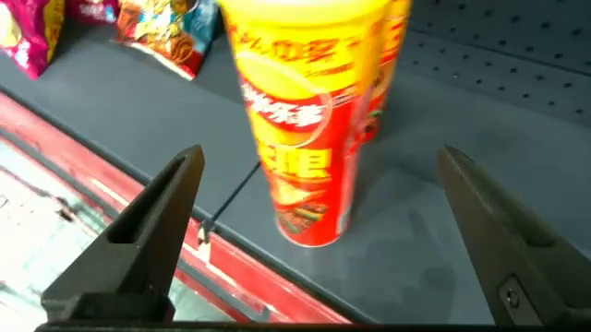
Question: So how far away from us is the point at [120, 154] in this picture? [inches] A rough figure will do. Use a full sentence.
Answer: In camera coordinates, the point at [120, 154] has a depth of 13 inches.

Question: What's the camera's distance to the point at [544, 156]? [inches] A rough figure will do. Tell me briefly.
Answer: The depth of the point at [544, 156] is 12 inches.

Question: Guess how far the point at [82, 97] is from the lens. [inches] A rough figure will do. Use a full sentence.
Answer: In this image, the depth of the point at [82, 97] is roughly 15 inches.

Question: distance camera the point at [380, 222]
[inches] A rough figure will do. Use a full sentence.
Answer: From the look of it, the point at [380, 222] is 10 inches from the camera.

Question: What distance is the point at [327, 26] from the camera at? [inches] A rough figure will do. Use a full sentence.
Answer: Relative to the camera, the point at [327, 26] sits at a depth of 4 inches.

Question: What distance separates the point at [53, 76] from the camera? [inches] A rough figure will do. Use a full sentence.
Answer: From the look of it, the point at [53, 76] is 17 inches from the camera.

